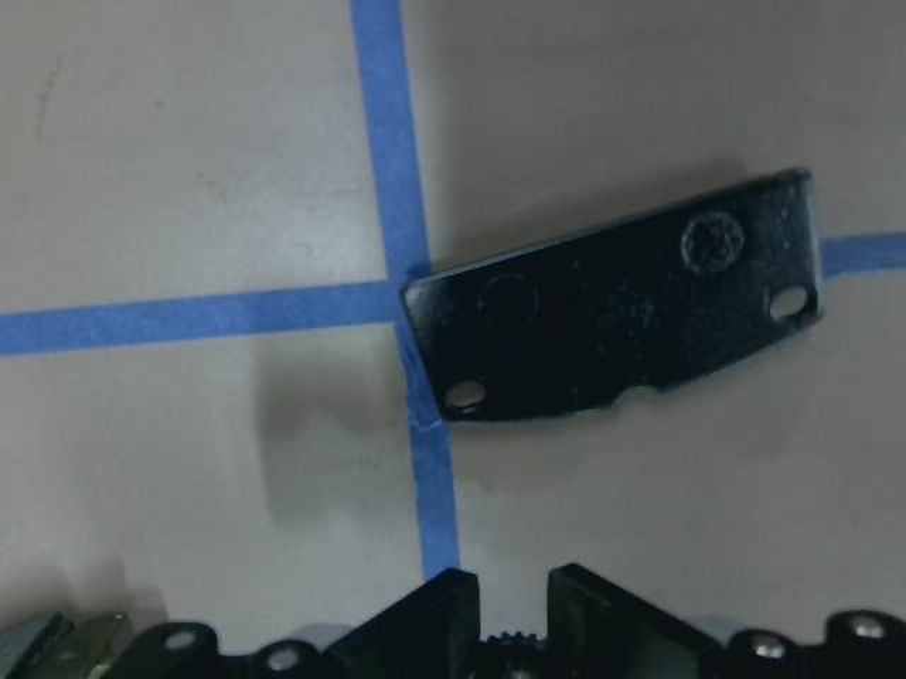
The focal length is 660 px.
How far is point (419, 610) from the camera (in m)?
0.119
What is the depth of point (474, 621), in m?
0.139
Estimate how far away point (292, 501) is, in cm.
16.7
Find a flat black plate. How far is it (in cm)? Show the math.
Pixel: (623, 306)
Opposite edges: (424, 369), (819, 251)
Size in pixels = sqrt((819 - 424)^2 + (369 - 251)^2) = 412 px
Real size ≈ 8.9 cm
Depth = focal length * real size / size in pixels = 660 * 8.9 / 412 = 14.3 cm
